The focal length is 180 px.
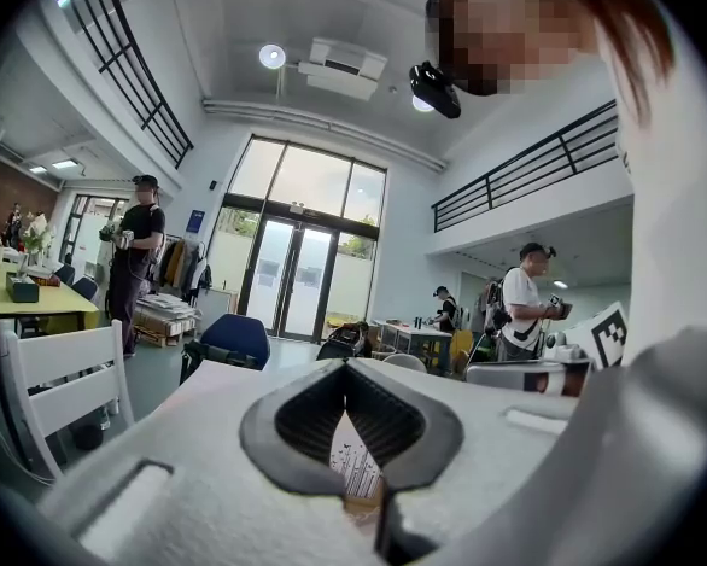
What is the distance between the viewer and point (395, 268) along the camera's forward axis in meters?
3.89

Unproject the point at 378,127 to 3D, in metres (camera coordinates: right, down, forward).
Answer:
(0.627, -3.682, 3.457)

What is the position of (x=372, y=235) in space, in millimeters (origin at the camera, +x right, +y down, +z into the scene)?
(429, -1067, 4024)

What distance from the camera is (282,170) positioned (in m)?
3.53

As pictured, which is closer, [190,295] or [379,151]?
[190,295]

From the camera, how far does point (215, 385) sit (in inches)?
16.45

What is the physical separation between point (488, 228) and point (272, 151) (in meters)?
4.86

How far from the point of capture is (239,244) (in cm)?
324.7

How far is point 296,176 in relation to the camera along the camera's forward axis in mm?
3621

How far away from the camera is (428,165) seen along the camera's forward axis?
396.1cm

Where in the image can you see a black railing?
[538,165]

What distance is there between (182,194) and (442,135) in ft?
20.41

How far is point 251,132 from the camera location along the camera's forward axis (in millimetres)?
3114

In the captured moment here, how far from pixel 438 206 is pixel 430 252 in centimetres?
124.0

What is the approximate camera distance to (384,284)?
3.81 meters

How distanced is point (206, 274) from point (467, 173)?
18.297 ft

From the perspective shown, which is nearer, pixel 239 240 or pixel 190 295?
pixel 190 295

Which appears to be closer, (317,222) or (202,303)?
(202,303)
